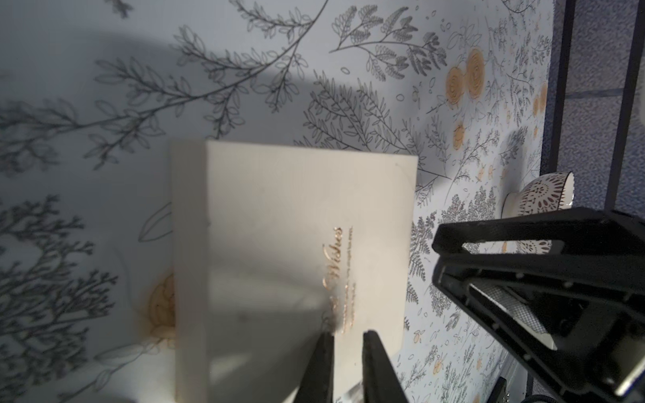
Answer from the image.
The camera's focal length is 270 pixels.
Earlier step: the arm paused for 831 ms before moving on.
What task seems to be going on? The gripper seems to be reaching for something on the table.
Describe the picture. A black gripper is over a pale, boxy item with gold lettering on a leaf-patterned tablecloth, with a patterned cup off to the side.
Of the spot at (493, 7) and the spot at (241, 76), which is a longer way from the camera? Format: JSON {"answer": "spot at (493, 7)"}
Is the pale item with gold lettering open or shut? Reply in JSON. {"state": "shut"}
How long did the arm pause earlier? 831 ms
